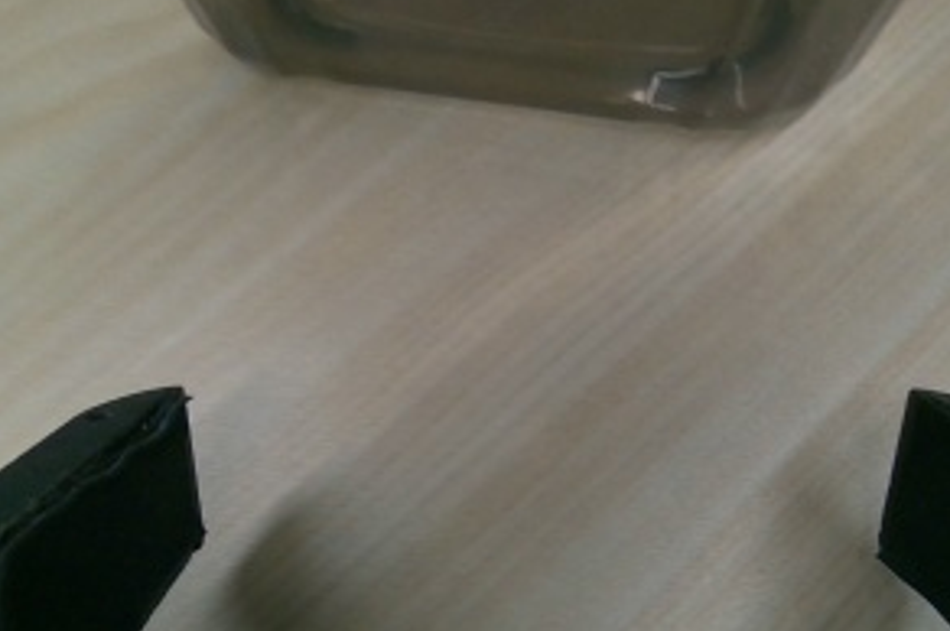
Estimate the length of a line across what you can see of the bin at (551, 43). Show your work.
Real size ≈ 12.2 cm
Opposite edges: (245, 58), (857, 58)
Size in pixels = 857 − 245 = 612 px
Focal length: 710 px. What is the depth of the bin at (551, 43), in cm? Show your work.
Depth = focal length × real size / size in pixels = 710 × 12.2 / 612 = 14.2 cm
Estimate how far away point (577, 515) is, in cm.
10.8
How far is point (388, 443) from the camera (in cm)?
11.3
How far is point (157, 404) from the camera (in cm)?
8.2
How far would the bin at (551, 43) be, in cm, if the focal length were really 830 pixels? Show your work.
Depth = focal length × real size / size in pixels = 830 × 12.2 / 612 = 16.5 cm
